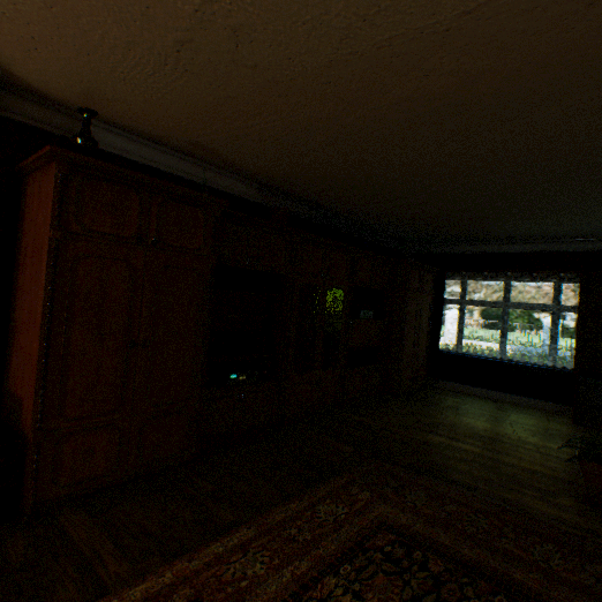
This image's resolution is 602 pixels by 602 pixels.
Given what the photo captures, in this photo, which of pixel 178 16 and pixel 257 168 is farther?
pixel 257 168

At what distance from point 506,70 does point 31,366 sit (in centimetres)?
378

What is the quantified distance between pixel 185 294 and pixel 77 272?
890mm

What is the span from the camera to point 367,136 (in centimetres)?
330

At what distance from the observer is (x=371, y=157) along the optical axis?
3.76 meters

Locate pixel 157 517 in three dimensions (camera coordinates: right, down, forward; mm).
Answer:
(-1048, 1586, 2786)

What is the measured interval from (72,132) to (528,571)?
5.02 metres

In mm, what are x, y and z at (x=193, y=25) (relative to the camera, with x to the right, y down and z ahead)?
(-618, -1592, 2142)

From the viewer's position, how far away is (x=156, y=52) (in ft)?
7.95

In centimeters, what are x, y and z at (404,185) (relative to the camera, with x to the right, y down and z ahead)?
(129, -144, 450)

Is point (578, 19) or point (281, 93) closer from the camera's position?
point (578, 19)

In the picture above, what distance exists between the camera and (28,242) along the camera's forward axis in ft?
9.93

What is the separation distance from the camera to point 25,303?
9.73ft

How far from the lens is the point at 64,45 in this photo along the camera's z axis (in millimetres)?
2459

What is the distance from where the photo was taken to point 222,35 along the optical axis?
2192mm

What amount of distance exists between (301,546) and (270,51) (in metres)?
3.22

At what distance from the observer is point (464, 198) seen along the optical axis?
4.82m

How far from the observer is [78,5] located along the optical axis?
2.08m

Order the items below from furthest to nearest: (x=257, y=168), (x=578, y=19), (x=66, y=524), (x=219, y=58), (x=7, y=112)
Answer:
(x=257, y=168), (x=7, y=112), (x=66, y=524), (x=219, y=58), (x=578, y=19)

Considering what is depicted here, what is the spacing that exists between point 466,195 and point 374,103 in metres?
2.50

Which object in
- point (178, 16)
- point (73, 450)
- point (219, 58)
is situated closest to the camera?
point (178, 16)

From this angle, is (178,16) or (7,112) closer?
(178,16)

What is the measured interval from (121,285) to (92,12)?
5.86 feet
